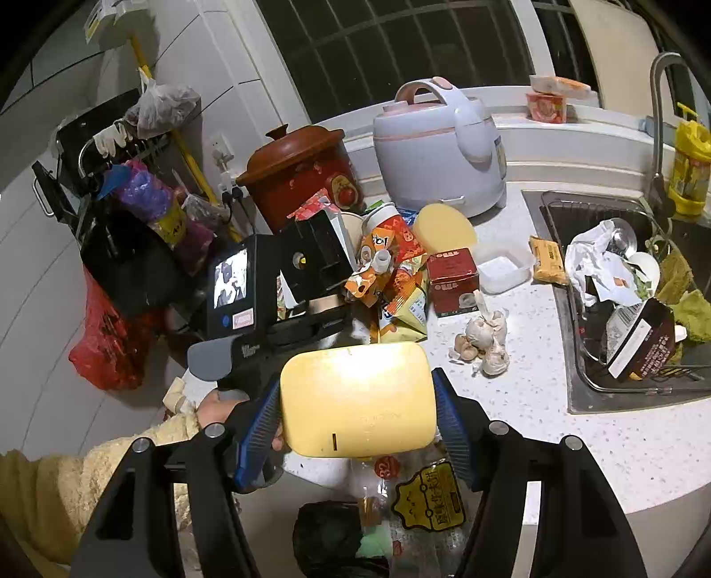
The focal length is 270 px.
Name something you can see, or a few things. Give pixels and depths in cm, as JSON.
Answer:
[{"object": "sink", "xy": [593, 335], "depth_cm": 19.9}, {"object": "red carton", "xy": [453, 280], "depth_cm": 25.4}, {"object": "yellow rounded box", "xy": [357, 400], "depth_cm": 9.4}, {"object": "red clay pot", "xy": [297, 173], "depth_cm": 41.0}, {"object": "white rice cooker", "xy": [440, 146], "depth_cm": 29.8}, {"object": "yellow disc", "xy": [444, 229], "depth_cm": 32.7}]

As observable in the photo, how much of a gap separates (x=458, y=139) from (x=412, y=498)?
392 millimetres

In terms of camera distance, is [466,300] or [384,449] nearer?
[384,449]

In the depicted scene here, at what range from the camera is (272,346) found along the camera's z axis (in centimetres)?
19.5

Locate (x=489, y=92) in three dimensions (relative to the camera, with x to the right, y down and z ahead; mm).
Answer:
(296, -487, 414)

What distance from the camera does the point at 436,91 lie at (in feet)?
0.88

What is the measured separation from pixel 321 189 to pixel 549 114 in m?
0.49

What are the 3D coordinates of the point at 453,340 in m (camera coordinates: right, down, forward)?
(0.097, 0.032, 0.265)

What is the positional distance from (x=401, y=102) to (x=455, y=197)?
0.538 ft

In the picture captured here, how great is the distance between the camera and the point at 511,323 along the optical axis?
0.828 feet

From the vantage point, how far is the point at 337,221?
30.4 cm

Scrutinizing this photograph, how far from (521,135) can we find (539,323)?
1.355 ft

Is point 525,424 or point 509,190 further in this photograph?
point 509,190

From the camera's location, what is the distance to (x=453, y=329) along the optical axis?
0.27 meters

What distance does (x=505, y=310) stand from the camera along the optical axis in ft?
0.87

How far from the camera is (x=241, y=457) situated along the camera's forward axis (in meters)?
0.06

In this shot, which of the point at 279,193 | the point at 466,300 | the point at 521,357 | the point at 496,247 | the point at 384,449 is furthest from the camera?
the point at 279,193

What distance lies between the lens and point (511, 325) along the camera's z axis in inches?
9.87
